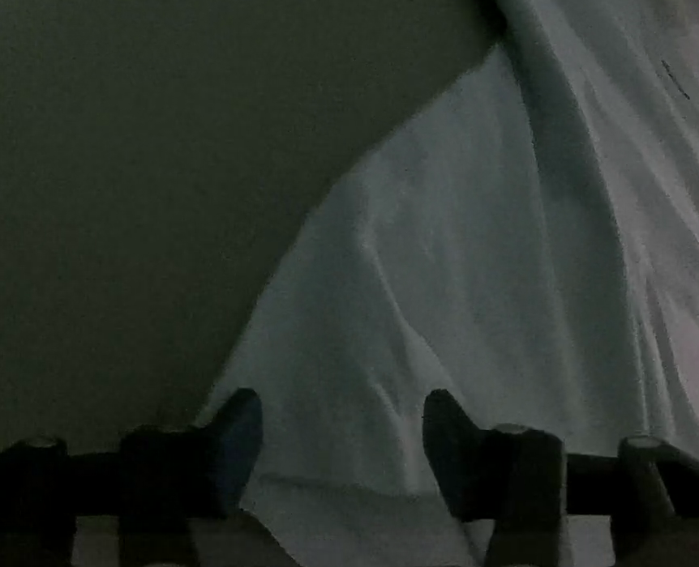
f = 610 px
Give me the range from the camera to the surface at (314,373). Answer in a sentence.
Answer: The camera is 0.182 m from the surface at (314,373).
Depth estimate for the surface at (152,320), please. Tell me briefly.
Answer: Depth: 0.156 m.
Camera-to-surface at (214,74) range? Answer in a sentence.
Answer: The depth is 0.190 m.
